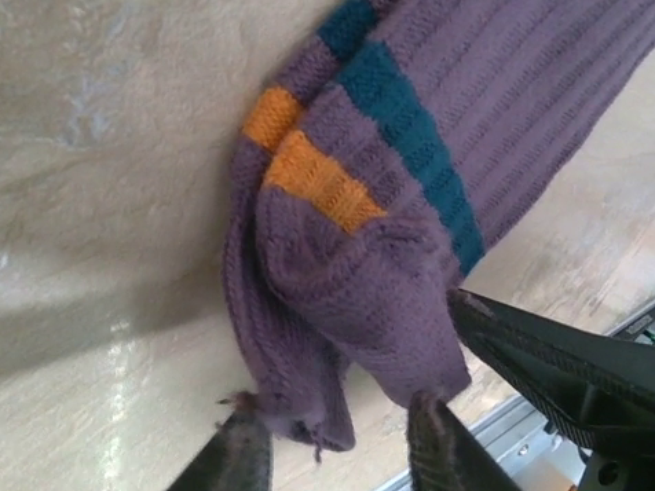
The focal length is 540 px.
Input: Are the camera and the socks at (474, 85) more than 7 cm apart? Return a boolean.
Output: True
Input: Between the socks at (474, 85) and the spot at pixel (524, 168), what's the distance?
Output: 4.2 cm.
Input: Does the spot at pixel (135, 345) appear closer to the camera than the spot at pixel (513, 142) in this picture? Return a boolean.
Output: True
